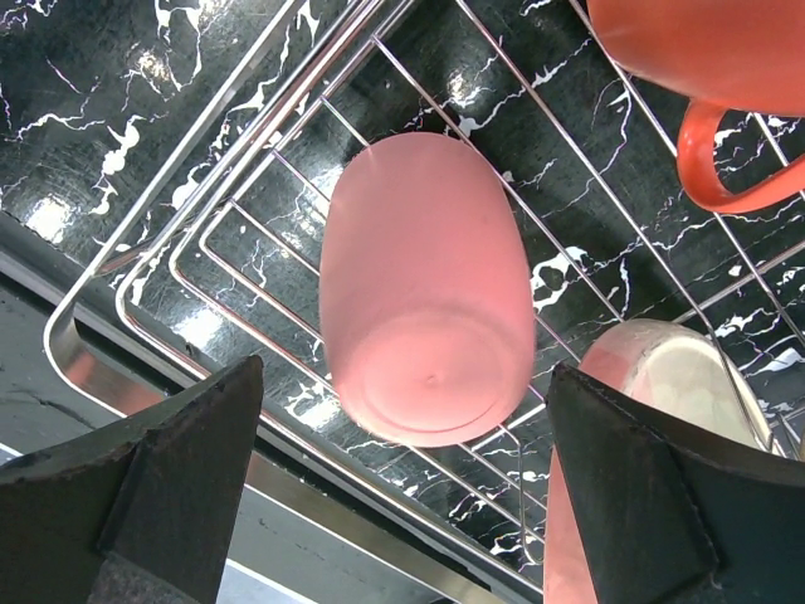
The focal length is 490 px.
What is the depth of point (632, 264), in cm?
25.9
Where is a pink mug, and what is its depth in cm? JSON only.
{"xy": [425, 307], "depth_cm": 11.7}
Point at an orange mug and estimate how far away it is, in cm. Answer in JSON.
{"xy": [725, 53], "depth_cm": 11.2}
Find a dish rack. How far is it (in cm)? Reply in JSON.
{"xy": [356, 38], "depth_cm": 20.2}
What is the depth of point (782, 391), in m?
0.308
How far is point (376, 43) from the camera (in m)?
0.202
